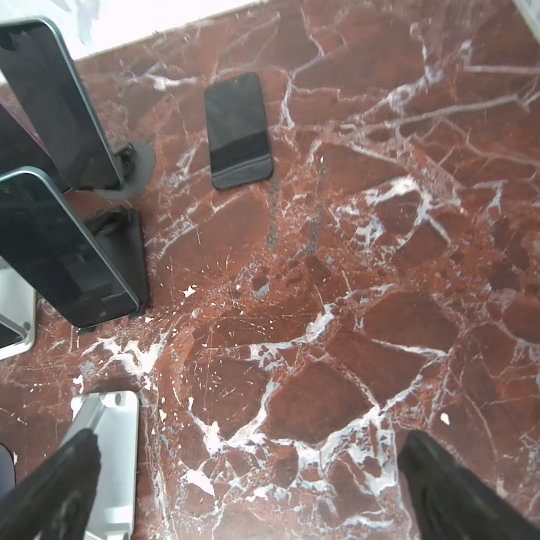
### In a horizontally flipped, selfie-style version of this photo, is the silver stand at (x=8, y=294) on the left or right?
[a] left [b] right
[b] right

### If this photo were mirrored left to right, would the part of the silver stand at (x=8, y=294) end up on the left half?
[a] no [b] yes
[a] no

